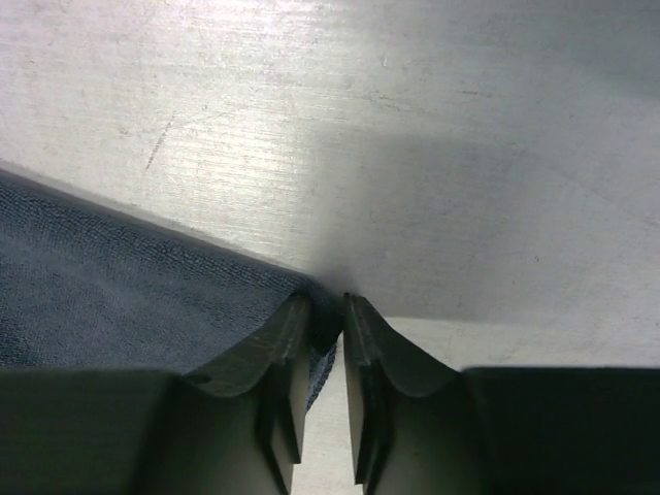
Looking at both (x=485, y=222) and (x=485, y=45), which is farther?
(x=485, y=222)

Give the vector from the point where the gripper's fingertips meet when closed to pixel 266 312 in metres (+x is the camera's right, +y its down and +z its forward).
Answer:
(-0.021, 0.007, 0.009)

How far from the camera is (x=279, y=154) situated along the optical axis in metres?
0.12

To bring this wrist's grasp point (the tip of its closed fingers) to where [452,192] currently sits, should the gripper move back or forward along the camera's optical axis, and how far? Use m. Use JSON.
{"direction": "back", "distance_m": 0.025}

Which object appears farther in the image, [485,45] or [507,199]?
[507,199]

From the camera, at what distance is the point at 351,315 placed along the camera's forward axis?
0.12m

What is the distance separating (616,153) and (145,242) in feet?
0.50

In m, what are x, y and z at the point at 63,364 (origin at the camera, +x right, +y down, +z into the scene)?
(-0.126, 0.057, 0.192)

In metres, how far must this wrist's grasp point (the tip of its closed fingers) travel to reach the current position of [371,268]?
0.02

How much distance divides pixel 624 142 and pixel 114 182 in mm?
156

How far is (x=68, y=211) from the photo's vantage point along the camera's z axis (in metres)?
0.14

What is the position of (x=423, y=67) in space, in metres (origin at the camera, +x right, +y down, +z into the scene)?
(0.025, -0.047, 0.107)

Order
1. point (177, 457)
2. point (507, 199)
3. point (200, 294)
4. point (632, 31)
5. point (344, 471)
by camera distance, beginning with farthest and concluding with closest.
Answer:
1. point (344, 471)
2. point (200, 294)
3. point (507, 199)
4. point (632, 31)
5. point (177, 457)

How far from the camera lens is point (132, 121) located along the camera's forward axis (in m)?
0.12

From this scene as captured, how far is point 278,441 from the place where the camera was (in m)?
0.07

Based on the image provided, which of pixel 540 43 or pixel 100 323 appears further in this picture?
pixel 100 323

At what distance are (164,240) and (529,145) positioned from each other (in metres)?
0.12

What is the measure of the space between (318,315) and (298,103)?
7.8cm

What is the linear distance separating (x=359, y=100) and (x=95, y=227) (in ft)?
0.34

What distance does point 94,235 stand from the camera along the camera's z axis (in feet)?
0.48

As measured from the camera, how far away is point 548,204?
0.402 ft

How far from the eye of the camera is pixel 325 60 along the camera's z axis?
0.356 ft

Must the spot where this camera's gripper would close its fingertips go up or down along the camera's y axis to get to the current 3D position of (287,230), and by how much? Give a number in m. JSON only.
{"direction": "up", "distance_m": 0.024}

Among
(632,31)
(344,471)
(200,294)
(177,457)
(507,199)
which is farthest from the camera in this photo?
(344,471)

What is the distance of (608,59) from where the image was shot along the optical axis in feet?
0.33

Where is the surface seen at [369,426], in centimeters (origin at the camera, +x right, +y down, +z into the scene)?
(0.7, 2.9, 6.6)
